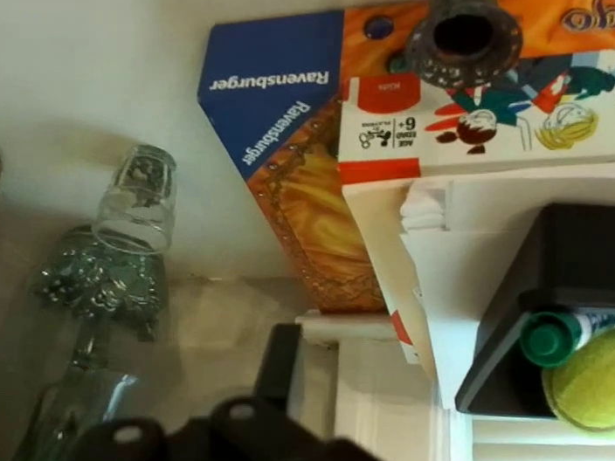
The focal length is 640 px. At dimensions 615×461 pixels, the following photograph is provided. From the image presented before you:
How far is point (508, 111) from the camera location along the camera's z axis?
0.851 ft

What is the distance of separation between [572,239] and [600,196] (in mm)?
24

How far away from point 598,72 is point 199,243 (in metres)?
0.38

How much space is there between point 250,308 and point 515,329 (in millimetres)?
387

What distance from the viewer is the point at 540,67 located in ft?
0.86

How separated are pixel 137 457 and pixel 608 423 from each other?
0.905 ft

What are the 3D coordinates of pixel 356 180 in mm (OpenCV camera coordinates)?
(21, -21, 273)

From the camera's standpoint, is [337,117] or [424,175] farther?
[337,117]

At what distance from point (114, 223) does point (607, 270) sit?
30.3 centimetres

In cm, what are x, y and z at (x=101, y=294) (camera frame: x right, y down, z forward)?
(-15.9, 5.1, 51.3)

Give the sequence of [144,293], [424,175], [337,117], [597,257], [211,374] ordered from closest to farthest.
[597,257] → [424,175] → [337,117] → [144,293] → [211,374]

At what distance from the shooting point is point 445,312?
0.35 metres

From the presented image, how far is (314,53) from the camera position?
12.34 inches

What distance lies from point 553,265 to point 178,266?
16.98 inches

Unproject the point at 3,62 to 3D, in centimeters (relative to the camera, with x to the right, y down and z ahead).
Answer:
(-17.3, -9.6, 38.7)

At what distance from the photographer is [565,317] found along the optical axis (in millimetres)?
219

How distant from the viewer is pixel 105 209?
1.376 ft

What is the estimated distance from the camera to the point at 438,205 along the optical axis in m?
0.26

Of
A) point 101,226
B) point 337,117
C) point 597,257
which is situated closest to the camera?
point 597,257

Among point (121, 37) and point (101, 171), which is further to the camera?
point (101, 171)

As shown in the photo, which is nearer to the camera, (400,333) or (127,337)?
(400,333)

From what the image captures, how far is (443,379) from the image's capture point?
45.1 cm

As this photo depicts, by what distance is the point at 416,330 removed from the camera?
0.41 m
